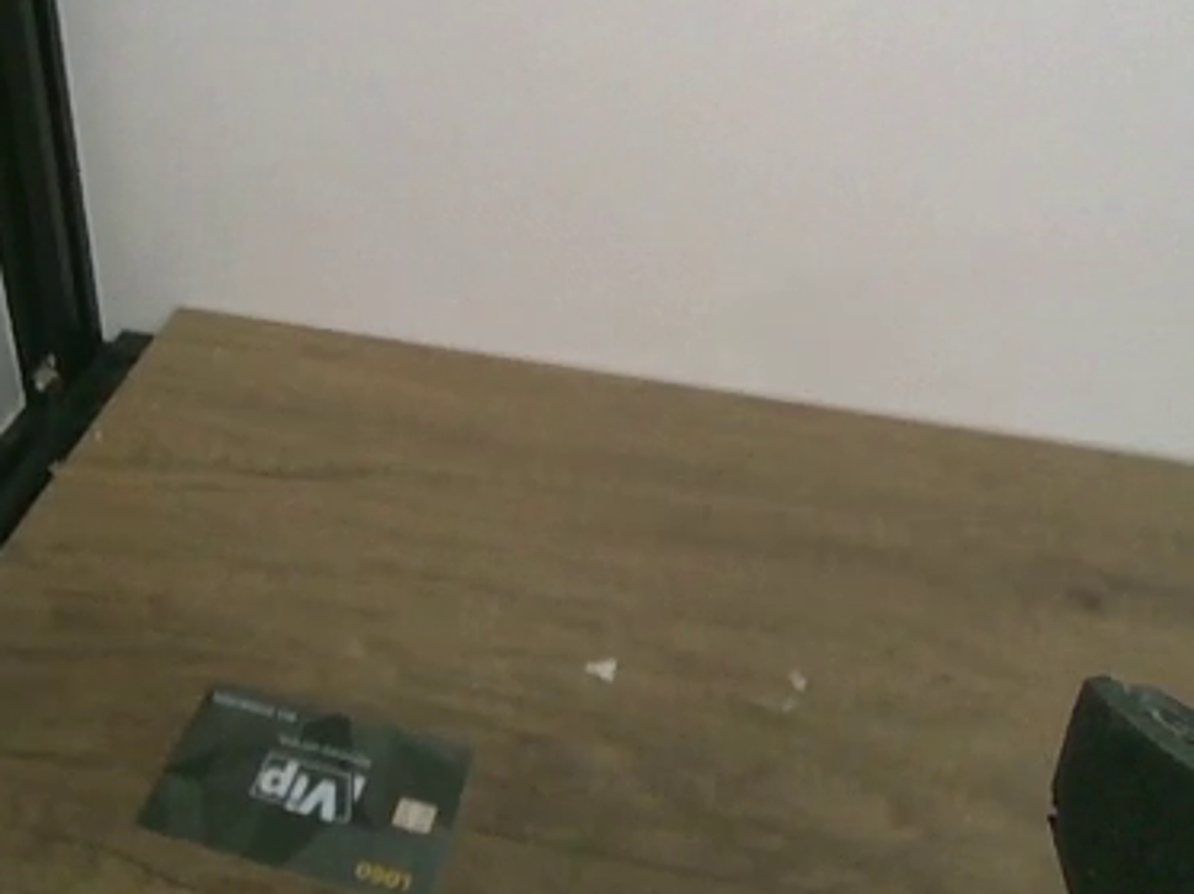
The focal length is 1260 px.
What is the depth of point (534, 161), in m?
0.50
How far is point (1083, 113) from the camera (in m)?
0.45
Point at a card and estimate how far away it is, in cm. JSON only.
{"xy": [336, 796], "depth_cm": 36.1}
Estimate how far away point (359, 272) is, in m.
0.54
